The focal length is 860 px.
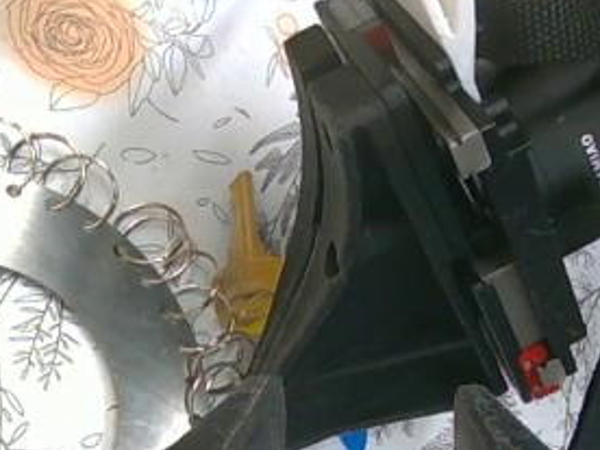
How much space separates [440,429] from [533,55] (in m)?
0.154

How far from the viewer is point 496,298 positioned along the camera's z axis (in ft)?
0.648

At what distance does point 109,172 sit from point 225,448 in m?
0.178

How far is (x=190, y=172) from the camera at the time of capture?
0.284 meters

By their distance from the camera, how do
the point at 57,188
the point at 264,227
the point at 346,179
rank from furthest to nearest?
1. the point at 264,227
2. the point at 57,188
3. the point at 346,179

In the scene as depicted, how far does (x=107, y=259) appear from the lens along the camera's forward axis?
0.262 m

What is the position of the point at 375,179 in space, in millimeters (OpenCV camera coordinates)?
(17, -10, 189)

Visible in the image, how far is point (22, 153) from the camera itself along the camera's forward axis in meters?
0.260

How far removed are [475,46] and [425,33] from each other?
1.6 cm

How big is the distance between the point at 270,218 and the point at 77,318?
7.4 cm

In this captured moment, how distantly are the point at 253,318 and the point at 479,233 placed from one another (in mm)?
103

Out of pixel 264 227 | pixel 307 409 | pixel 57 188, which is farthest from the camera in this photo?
pixel 264 227

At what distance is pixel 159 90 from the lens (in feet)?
0.942

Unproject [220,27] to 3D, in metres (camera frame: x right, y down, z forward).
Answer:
(-0.027, -0.068, 0.305)

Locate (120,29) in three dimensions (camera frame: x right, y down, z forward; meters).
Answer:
(-0.057, -0.063, 0.287)

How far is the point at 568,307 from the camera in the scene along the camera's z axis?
0.202m

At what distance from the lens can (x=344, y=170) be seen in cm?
18.3

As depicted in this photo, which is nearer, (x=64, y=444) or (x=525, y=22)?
(x=525, y=22)

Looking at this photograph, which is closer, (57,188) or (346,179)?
(346,179)

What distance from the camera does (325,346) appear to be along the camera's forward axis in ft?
0.734

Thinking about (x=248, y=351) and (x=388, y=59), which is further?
(x=248, y=351)

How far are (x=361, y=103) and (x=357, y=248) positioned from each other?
0.036m

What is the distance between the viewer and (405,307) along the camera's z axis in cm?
21.7
